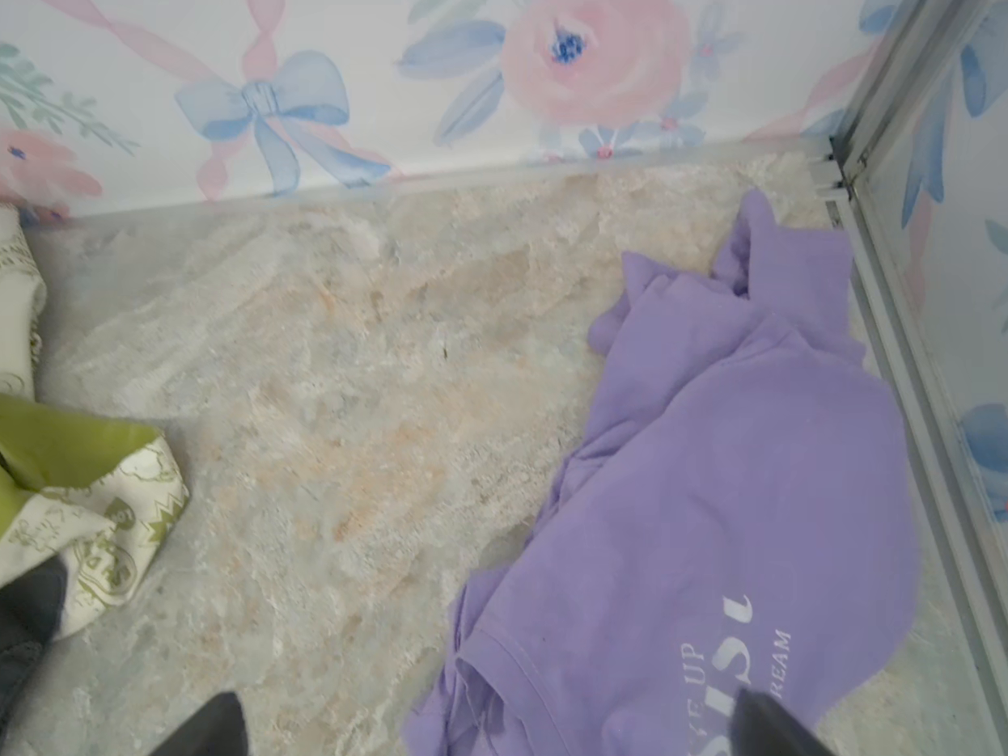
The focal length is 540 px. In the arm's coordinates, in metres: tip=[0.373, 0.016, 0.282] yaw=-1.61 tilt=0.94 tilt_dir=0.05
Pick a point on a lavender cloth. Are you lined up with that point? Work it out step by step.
Lavender cloth: at (717, 565)
Going straight down, the gripper lands at: (530, 708)
Offset right in the picture ≈ 0.110 m
Offset up in the picture ≈ 0.068 m
Picture right, in the arm's axes = (cos(yaw), sin(yaw)) = (cos(-1.61), sin(-1.61)) = (-0.039, -0.999)
Picture up, in the arm's axes = (-sin(yaw), cos(yaw)) = (0.999, -0.039)
Move = offset right × picture right + offset up × picture up = 0.110 × (-0.039, -0.999) + 0.068 × (0.999, -0.039) = (0.064, -0.113) m
Target = tip + move = (0.373, 0.016) + (0.064, -0.113) = (0.437, -0.097) m
Distance to move = √(0.064² + (-0.113)²) = 0.130 m
Lined up (within 0.02 m)? 0.130 ≥ 0.02, so no
